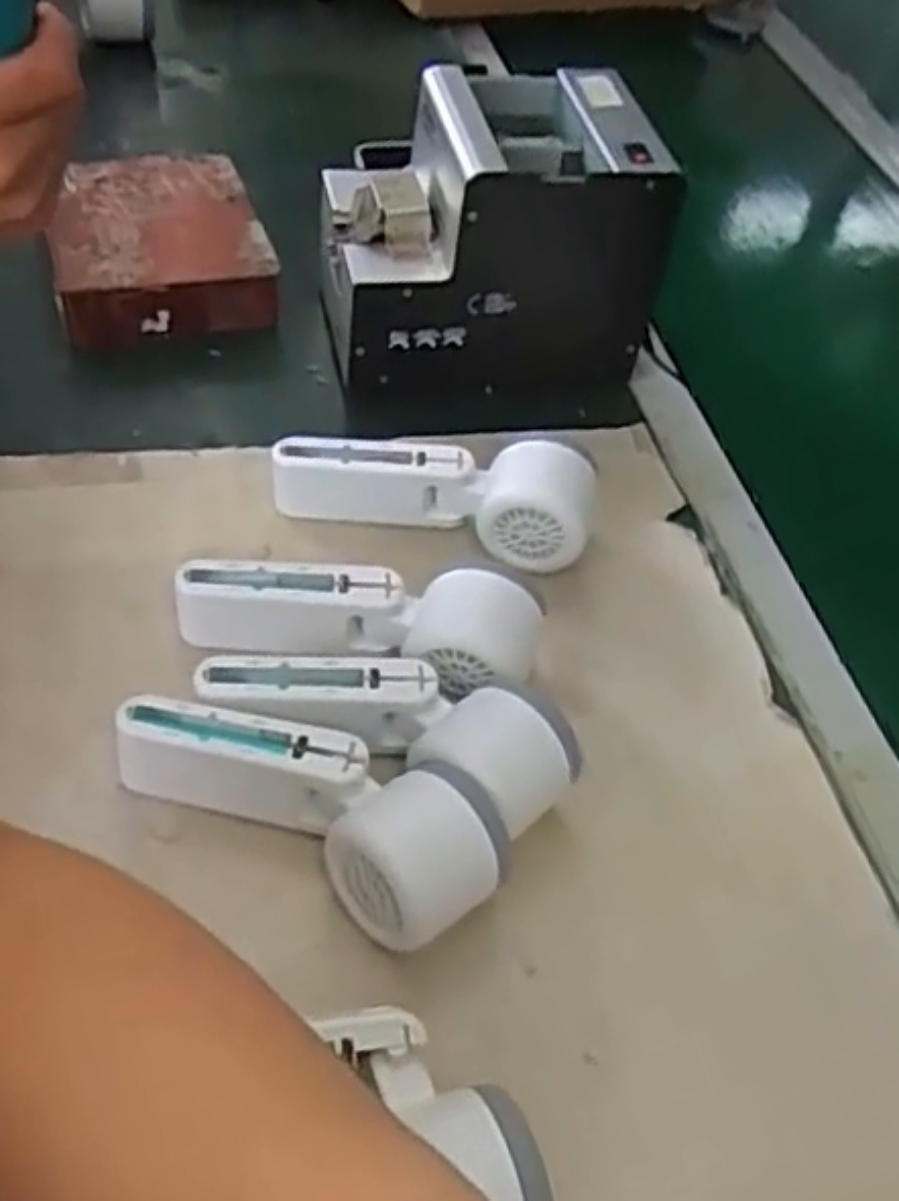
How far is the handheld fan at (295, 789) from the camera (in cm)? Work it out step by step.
Edges: (133, 697), (474, 909)
Real span ≈ 16.5 cm
Span in pixels = √((474 − 133)² + (909 − 697)²) = 402 px
Focal length ≈ 1140 px
Depth = focal length × real span / span in pixels = 1140 × 16.5 / 402 = 46.8 cm
